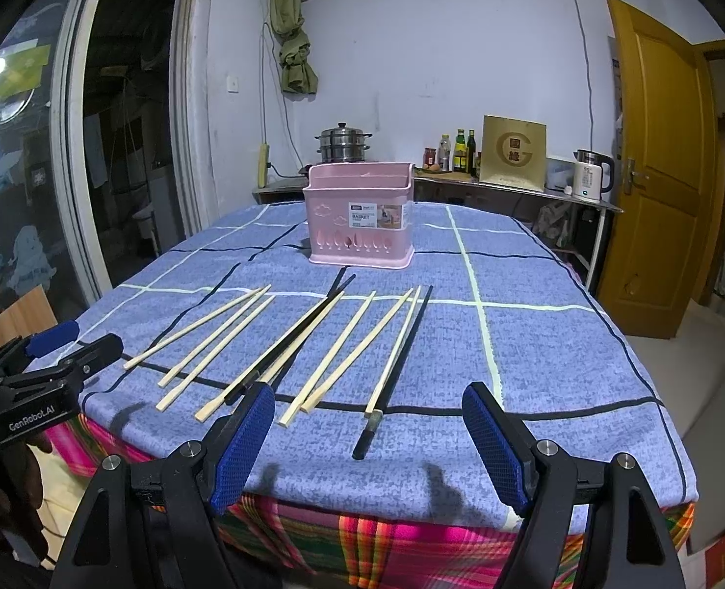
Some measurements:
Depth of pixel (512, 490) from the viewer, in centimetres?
6.0
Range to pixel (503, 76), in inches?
48.6
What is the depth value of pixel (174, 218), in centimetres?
165.4
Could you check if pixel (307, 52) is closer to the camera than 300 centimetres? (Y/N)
Y
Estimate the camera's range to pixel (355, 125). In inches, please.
64.2
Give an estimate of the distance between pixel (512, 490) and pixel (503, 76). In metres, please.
1.898
